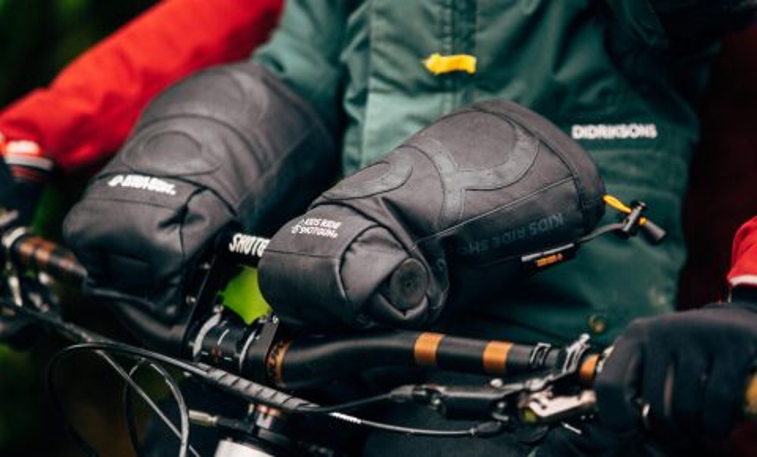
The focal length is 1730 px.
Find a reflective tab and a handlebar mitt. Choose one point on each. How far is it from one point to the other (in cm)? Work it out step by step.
Reflective tab: pixel (450, 63), depth ≈ 132.4 cm
Handlebar mitt: pixel (432, 221), depth ≈ 115.8 cm
Offset across the image ≈ 12.3 cm
Depth offset = 132.4 - 115.8 = 16.6 cm
Straight-line distance = √(offset across the image² + depth offset²) = √(12.3² + 16.6²) = 20.7 cm
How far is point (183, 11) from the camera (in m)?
1.56
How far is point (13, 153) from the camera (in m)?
1.50
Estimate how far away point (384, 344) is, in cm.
112.1
